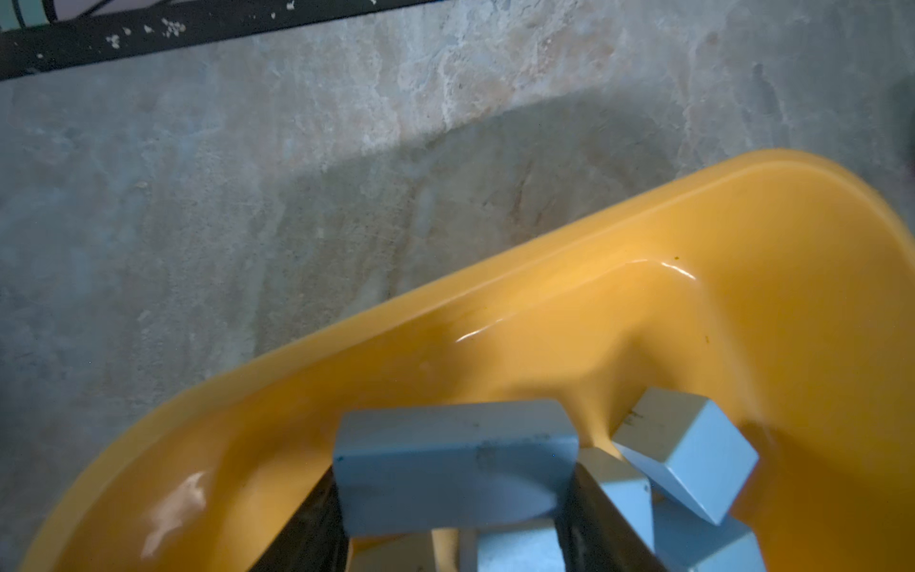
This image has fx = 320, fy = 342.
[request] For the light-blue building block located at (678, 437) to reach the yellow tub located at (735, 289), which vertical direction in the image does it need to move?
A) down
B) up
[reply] B) up
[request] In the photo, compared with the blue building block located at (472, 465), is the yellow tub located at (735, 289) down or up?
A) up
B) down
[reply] A) up
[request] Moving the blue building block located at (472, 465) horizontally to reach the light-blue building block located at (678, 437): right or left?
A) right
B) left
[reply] A) right
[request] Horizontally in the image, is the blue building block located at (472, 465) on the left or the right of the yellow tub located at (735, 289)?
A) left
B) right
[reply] A) left
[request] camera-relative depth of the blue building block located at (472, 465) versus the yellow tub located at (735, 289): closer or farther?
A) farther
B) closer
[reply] B) closer
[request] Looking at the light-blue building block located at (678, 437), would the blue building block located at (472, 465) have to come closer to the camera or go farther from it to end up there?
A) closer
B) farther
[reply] B) farther
